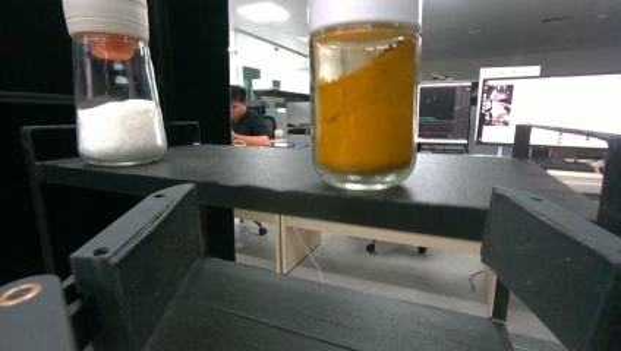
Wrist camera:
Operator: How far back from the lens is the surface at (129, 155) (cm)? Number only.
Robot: 24.6
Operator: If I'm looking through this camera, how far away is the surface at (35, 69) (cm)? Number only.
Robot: 106.5
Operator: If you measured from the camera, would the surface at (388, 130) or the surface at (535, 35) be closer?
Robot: surface at (388, 130)
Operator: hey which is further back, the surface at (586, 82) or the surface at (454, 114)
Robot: surface at (454, 114)
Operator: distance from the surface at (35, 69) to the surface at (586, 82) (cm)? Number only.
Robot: 240.9
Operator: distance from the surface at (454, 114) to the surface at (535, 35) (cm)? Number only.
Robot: 355.5
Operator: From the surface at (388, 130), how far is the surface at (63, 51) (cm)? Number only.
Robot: 146.6
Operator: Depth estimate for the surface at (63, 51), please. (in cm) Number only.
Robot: 117.8
